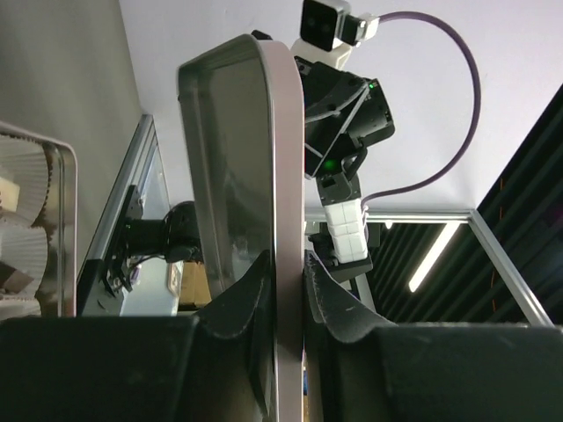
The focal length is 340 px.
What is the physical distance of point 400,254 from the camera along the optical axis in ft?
12.402

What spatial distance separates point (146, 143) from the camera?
2.339 feet

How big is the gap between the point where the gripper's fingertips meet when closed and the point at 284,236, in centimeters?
4.0

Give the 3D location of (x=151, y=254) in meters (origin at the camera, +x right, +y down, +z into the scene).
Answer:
(-0.218, 0.070, 0.555)

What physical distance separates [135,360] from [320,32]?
35.6 centimetres

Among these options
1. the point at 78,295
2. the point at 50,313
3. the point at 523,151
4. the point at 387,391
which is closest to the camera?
the point at 387,391

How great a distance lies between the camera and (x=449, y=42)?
678 mm

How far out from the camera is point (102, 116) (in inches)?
19.10

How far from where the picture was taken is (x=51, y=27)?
35.0 centimetres

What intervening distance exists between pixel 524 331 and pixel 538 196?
2.582m

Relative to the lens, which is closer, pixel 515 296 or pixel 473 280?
pixel 515 296

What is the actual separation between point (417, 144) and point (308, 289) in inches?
33.44

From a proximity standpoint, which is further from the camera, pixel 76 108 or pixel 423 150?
pixel 423 150

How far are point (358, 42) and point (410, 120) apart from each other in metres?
0.527

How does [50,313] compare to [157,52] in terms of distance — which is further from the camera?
[157,52]

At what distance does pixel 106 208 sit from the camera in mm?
514

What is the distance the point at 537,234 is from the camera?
2105 millimetres

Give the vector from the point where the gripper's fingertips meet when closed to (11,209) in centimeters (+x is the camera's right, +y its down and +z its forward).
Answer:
(-20.9, -2.1, 10.8)

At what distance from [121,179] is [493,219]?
2597mm

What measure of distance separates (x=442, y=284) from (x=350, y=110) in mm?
3197

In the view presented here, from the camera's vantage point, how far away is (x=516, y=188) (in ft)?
7.530

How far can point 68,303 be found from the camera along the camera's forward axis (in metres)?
0.288

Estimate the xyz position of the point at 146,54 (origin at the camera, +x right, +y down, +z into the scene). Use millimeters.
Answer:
(-266, -298, 649)

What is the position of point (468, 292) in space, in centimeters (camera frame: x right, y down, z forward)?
(143.0, 63.3, 267.2)

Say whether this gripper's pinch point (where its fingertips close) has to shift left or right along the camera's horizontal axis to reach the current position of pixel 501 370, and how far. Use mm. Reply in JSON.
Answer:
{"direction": "right", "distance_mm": 18}

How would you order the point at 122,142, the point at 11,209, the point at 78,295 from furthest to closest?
the point at 122,142
the point at 78,295
the point at 11,209

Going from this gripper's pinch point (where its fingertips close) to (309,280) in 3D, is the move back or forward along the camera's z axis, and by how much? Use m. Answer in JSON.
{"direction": "back", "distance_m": 0.044}
